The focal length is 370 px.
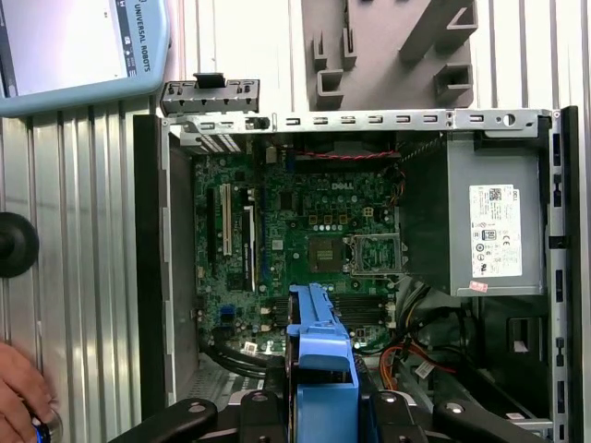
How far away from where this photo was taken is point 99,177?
46.4cm

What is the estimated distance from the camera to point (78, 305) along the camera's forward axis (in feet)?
1.532

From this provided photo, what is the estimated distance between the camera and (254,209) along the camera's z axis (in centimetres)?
37.9

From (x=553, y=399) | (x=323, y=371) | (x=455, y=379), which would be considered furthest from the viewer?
(x=455, y=379)

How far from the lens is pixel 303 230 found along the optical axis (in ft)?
1.465

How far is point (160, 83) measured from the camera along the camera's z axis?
434 millimetres

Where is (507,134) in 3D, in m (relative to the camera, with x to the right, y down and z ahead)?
(0.171, -0.074, 0.292)

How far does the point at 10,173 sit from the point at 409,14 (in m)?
0.547

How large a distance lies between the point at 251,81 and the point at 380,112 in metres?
0.127

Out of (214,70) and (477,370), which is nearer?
(477,370)

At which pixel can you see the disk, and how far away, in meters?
[319, 333], 0.139 meters

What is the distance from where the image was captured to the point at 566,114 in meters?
0.293

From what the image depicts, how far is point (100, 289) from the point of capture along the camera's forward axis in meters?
0.467

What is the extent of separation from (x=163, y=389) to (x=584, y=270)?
15.66 inches

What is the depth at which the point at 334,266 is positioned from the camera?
44.6 cm

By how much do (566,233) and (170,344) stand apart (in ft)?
1.100

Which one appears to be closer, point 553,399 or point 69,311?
point 553,399

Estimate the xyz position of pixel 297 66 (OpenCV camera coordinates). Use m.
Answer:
(0.003, -0.201, 0.461)
